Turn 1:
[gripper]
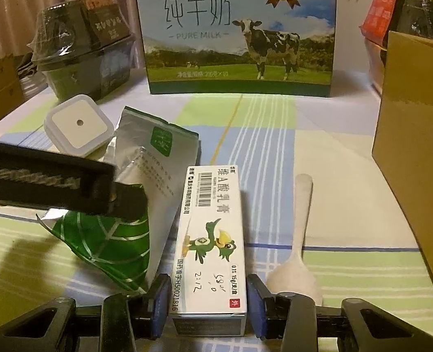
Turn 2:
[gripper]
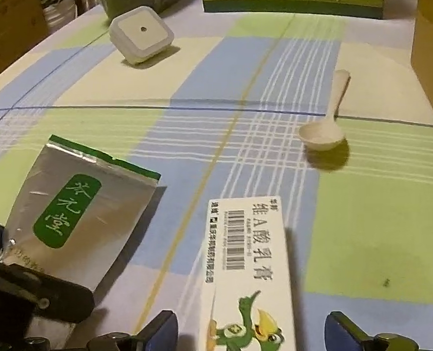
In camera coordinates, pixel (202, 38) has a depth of 46 centimetres.
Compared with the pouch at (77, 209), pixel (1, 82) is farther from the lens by 30 centimetres.
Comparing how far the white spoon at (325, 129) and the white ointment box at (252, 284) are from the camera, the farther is the white spoon.
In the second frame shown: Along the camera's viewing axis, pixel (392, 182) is 23 centimetres out.
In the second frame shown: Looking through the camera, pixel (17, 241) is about 18 centimetres away.
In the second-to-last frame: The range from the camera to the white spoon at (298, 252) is 19 centimetres.
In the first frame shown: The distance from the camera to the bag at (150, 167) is 21 centimetres.
